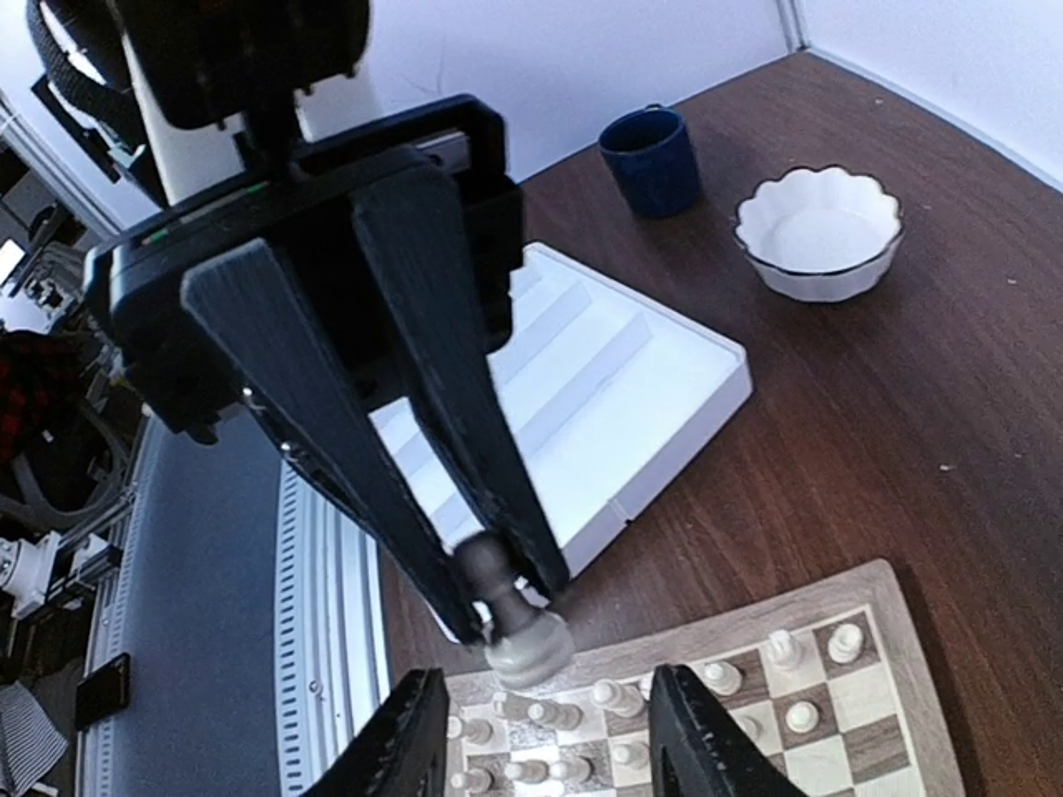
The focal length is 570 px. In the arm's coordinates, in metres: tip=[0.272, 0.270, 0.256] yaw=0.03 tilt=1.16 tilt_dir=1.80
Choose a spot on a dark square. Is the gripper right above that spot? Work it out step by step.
Dark square: pixel (876, 748)
Where the gripper would land: (549, 696)
Gap right in the image ≈ 0.079 m
Gap up in the image ≈ -0.018 m
Image right, in the arm's axes = (cos(yaw), sin(yaw)) = (cos(0.03), sin(0.03)) = (1.000, 0.030)
Image up, in the arm's axes = (-sin(yaw), cos(yaw)) = (-0.030, 1.000)
Move = gap right × image right + gap up × image up = 0.079 × (1.000, 0.030) + (-0.018) × (-0.030, 1.000) = (0.080, -0.016) m
Target = tip + move = (0.272, 0.270) + (0.080, -0.016) = (0.352, 0.254) m
Distance to move = √(0.080² + (-0.016)²) = 0.082 m
Lined up (within 0.02 m)? 0.082 ≥ 0.02, so no
